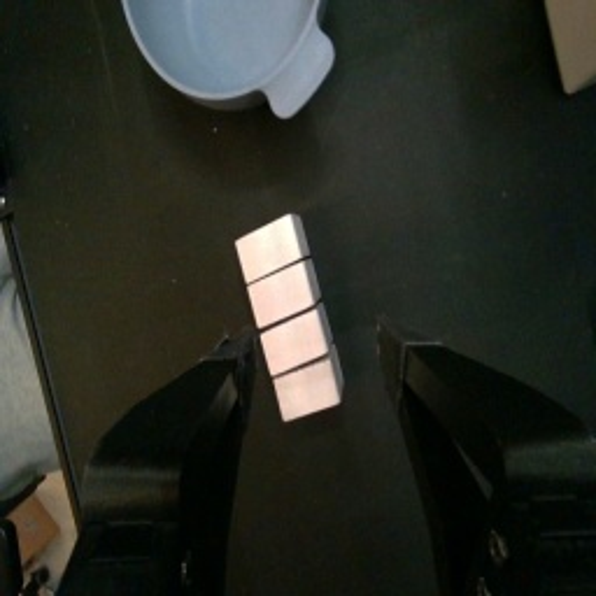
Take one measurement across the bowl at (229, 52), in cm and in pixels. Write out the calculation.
True size ~ 11.4 cm
Edges: (145, 59), (334, 59)
Size in the image = 334 - 145 = 189 px
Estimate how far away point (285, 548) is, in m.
0.266
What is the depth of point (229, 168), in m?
0.264
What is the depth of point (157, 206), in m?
0.274
